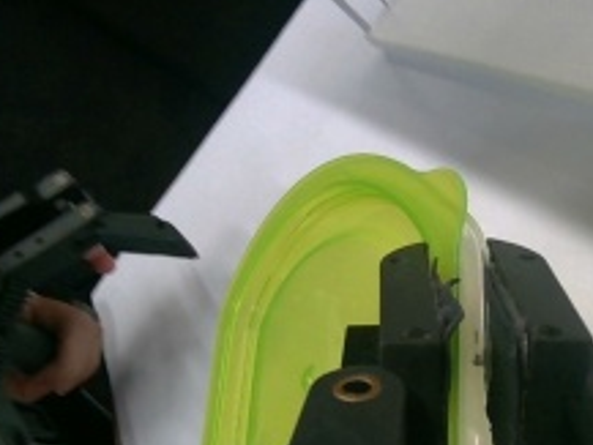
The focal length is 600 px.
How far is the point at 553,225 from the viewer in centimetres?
18.5

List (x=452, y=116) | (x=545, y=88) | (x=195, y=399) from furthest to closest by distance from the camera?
(x=195, y=399) > (x=452, y=116) > (x=545, y=88)

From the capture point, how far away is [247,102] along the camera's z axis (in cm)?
44.2

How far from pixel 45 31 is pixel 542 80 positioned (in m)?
1.09

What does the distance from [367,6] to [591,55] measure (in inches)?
7.91

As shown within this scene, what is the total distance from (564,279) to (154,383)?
25.1 cm

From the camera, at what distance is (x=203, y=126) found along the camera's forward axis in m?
1.27

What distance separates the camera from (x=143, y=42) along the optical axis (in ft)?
3.88

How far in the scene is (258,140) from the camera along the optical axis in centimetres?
39.5

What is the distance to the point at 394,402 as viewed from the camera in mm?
67

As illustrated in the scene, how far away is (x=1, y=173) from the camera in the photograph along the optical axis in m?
1.16

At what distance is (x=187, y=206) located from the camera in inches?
17.13

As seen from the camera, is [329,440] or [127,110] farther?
[127,110]

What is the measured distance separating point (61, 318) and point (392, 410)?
0.31 metres

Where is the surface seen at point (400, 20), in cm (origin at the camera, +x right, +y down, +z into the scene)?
(5.2, -9.9, 29.3)

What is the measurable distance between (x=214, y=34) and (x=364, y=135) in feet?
3.19

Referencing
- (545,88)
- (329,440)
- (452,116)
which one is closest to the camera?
(329,440)

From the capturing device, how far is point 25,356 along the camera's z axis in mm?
324

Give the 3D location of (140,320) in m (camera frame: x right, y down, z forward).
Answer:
(-0.097, 0.064, 0.402)

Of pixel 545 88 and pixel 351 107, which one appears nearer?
pixel 545 88

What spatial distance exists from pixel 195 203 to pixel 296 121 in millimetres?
102

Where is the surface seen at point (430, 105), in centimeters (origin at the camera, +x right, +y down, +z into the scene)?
(6.1, -5.4, 26.8)

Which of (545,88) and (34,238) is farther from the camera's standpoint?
(34,238)
